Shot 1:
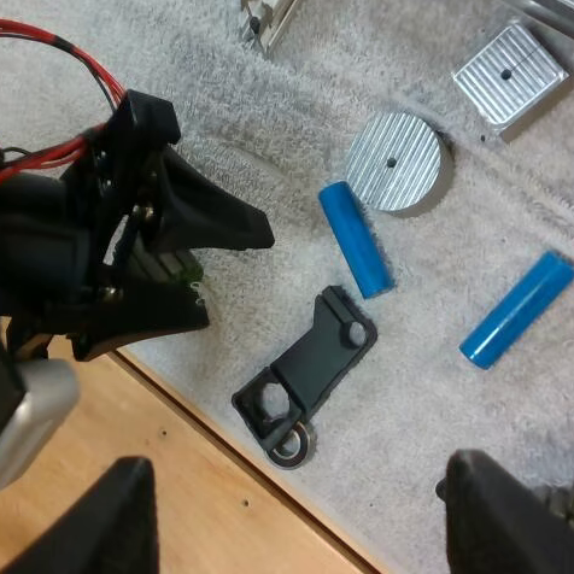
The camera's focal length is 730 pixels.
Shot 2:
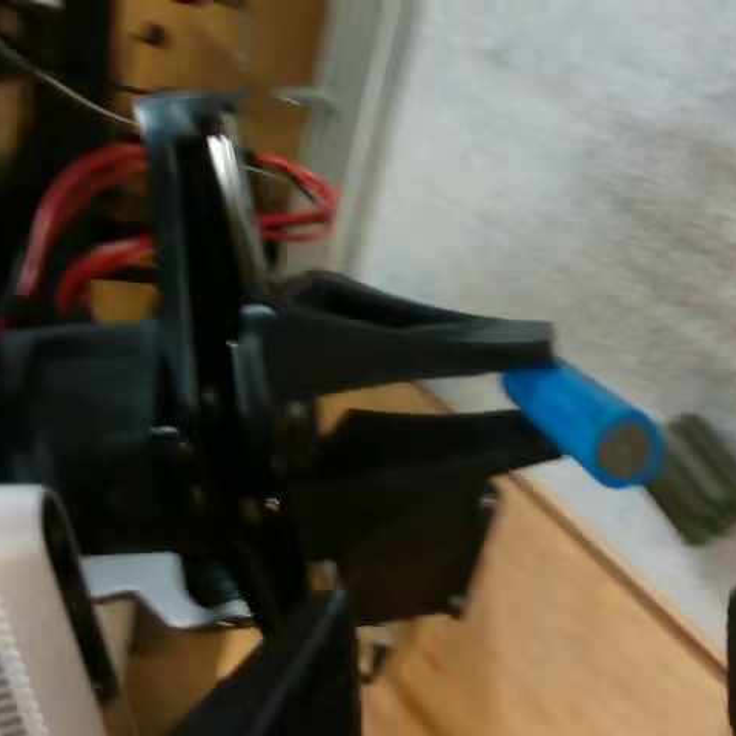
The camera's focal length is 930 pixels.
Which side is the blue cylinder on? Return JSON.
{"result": "right"}
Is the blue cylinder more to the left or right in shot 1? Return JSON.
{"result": "right"}
